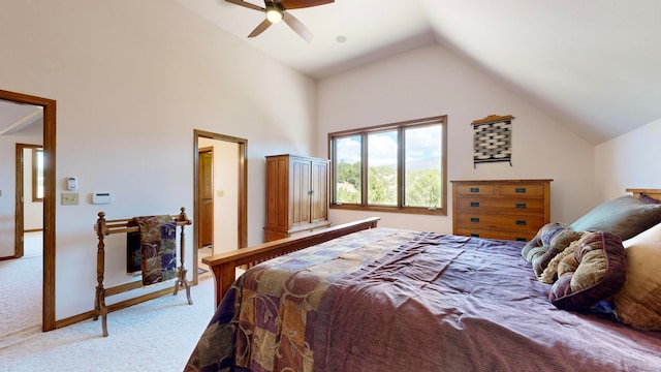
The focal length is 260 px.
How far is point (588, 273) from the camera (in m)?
0.99
